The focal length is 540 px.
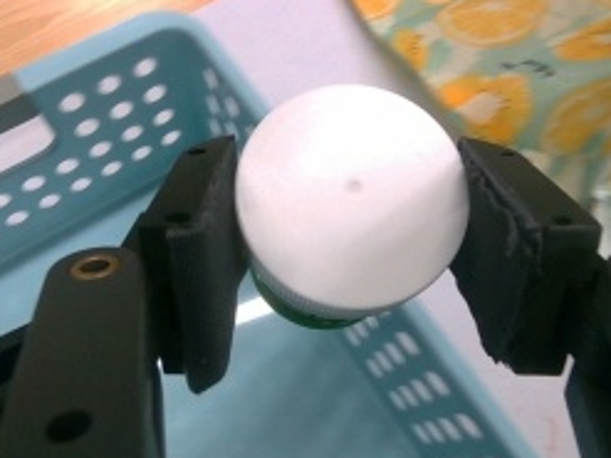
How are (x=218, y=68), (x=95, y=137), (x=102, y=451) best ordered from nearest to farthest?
(x=102, y=451) < (x=218, y=68) < (x=95, y=137)

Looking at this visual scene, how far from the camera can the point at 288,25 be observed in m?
0.30

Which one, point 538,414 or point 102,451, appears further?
point 538,414

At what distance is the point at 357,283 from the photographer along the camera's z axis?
0.250 feet

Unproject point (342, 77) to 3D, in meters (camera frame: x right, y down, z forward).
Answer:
(0.020, -0.082, 0.292)

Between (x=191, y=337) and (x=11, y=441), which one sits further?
(x=191, y=337)

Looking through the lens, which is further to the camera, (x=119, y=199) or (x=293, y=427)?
(x=119, y=199)

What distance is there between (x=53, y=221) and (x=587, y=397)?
23.0 cm

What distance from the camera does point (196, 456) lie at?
0.703 feet

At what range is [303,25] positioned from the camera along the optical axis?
1.000ft

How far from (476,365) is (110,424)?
0.22 m

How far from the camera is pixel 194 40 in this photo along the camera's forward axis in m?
0.20

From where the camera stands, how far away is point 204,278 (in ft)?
0.23

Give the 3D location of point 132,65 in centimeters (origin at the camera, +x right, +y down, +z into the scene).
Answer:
(-6.4, -6.1, 20.0)

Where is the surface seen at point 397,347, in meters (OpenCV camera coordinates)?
(0.031, 0.040, 0.179)

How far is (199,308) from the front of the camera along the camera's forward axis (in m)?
0.07

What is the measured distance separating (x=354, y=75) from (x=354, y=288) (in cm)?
23.6

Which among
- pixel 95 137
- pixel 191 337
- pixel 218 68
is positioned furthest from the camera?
pixel 95 137

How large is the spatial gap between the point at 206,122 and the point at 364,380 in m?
0.13

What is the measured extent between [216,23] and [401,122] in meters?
0.25

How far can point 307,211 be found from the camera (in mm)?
77

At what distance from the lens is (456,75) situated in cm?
26.0
